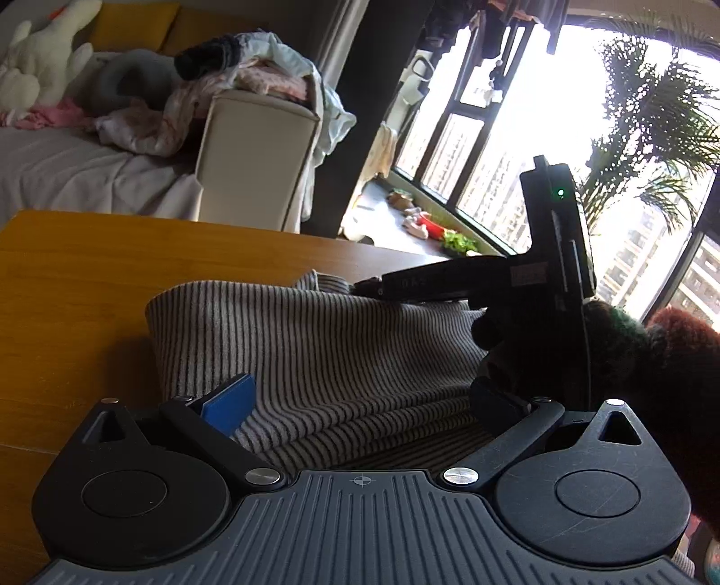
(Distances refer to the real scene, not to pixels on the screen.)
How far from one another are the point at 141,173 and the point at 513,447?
2.533 ft

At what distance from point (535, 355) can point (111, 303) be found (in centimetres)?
26.9

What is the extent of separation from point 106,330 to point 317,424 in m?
0.144

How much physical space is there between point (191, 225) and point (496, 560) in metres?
0.350

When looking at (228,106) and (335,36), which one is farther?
(335,36)

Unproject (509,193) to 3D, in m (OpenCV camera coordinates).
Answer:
(1.174, -0.826, 2.380)

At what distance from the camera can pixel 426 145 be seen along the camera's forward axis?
3335 millimetres

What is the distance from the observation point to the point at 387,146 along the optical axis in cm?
155.3

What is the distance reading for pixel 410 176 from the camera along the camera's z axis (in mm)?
3550

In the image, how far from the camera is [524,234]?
225.6cm

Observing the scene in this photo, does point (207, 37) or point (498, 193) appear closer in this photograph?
point (207, 37)

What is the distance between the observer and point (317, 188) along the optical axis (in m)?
1.253

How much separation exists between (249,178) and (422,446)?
659 millimetres

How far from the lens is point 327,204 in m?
1.337

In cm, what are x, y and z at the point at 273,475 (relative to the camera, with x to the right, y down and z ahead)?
(-1.8, 3.8, 6.2)

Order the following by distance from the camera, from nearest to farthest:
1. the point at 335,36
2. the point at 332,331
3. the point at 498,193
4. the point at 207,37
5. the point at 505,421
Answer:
the point at 505,421 → the point at 332,331 → the point at 335,36 → the point at 207,37 → the point at 498,193

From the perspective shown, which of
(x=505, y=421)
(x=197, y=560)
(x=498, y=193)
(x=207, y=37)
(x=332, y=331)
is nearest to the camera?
(x=197, y=560)

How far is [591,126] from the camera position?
164.1 centimetres

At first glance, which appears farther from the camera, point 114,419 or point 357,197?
point 357,197

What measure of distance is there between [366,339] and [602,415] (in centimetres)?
12.5

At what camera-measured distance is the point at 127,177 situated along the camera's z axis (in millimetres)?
552

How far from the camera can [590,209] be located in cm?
143.8

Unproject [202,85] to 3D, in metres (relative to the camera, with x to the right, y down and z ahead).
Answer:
(-0.337, -0.454, 0.555)
